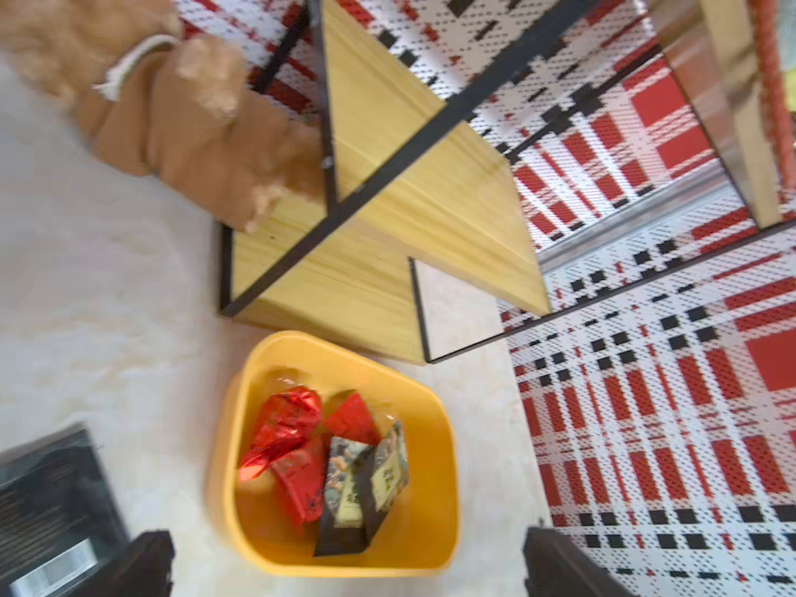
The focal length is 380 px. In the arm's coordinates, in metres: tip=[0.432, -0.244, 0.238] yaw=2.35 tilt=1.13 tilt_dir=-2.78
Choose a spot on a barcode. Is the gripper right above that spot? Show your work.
Barcode: pixel (67, 565)
Where the gripper would land: (118, 554)
Gap right in the image ≈ -0.027 m
Gap up in the image ≈ -0.006 m
Image right, in the arm's axes = (cos(yaw), sin(yaw)) = (cos(2.35), sin(2.35)) = (-0.703, 0.711)
Image up, in the arm's axes = (-sin(yaw), cos(yaw)) = (-0.711, -0.703)
Move = gap right · image right + gap up · image up = -0.027 · (-0.703, 0.711) + (-0.006) · (-0.711, -0.703) = (0.023, -0.015) m
New position = tip + move = (0.432, -0.244) + (0.023, -0.015) = (0.455, -0.259) m
Distance to move = √(0.023² + (-0.015)²) = 0.027 m
Lined up (within 0.02 m)? 0.027 ≥ 0.02, so no
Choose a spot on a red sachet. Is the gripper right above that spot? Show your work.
Red sachet: pixel (290, 417)
Where the gripper would land: (118, 554)
Gap right in the image ≈ 0.086 m
Gap up in the image ≈ 0.089 m
Image right, in the arm's axes = (cos(yaw), sin(yaw)) = (cos(2.35), sin(2.35)) = (-0.703, 0.711)
Image up, in the arm's axes = (-sin(yaw), cos(yaw)) = (-0.711, -0.703)
Move = gap right · image right + gap up · image up = 0.086 · (-0.703, 0.711) + 0.089 · (-0.711, -0.703) = (-0.124, -0.001) m
New position = tip + move = (0.432, -0.244) + (-0.124, -0.001) = (0.308, -0.245) m
Distance to move = √((-0.124)² + (-0.001)²) = 0.124 m
Lined up (within 0.02 m)? 0.124 ≥ 0.02, so no
